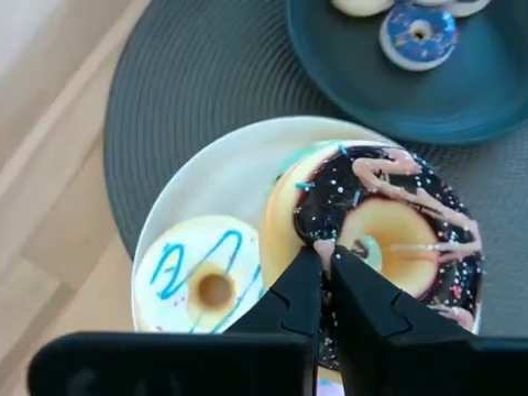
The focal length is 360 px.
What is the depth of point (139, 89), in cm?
24.4
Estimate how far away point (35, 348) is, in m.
0.206
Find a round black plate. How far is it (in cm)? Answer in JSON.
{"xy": [458, 103], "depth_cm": 24.5}
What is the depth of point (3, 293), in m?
0.212
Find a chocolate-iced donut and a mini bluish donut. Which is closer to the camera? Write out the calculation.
Chocolate-iced donut: at (362, 193), depth ~ 10.5 cm
Mini bluish donut: at (419, 34), depth ~ 24.1 cm
Comparison: 10.5 < 24.1
Closer: chocolate-iced donut
